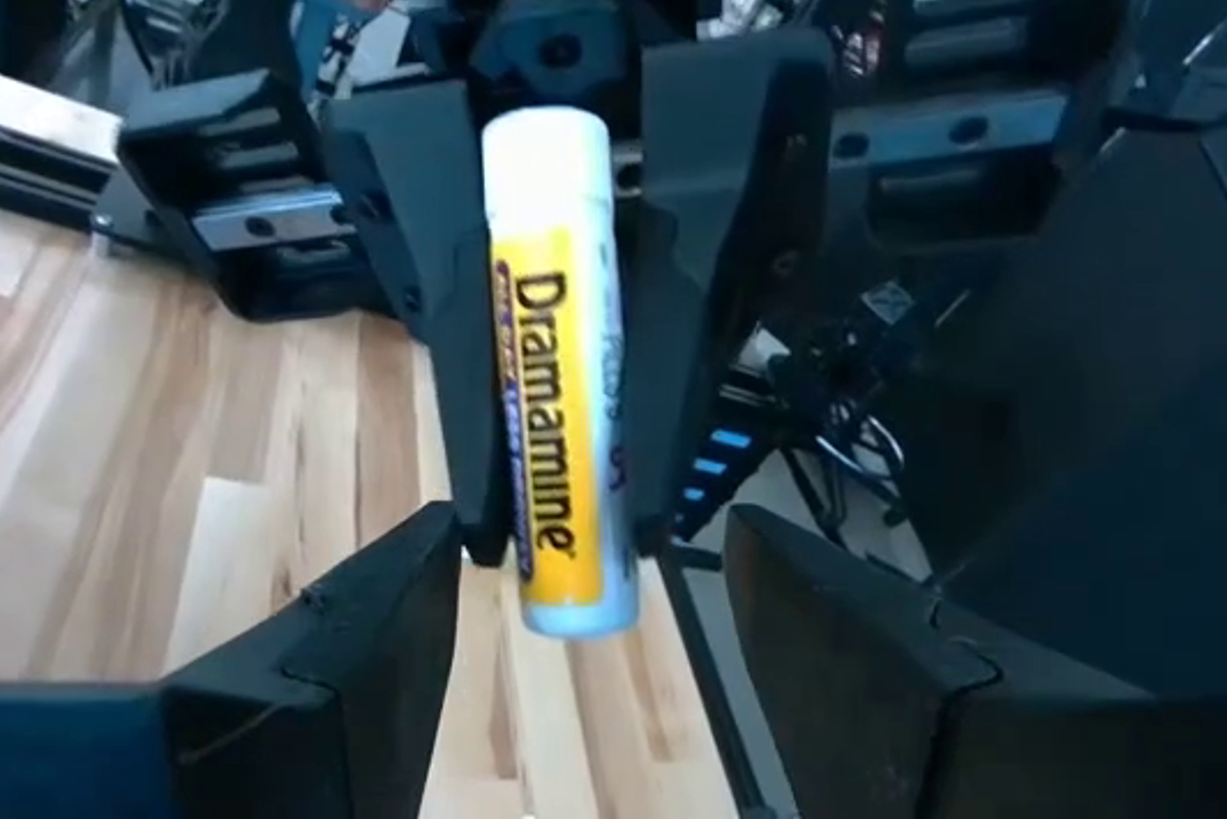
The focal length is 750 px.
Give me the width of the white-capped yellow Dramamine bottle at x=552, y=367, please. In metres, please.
0.017 metres
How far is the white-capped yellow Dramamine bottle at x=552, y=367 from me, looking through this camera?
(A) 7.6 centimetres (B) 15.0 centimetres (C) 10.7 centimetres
(C)
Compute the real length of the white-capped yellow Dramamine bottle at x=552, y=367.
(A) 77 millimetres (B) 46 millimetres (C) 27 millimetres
(A)
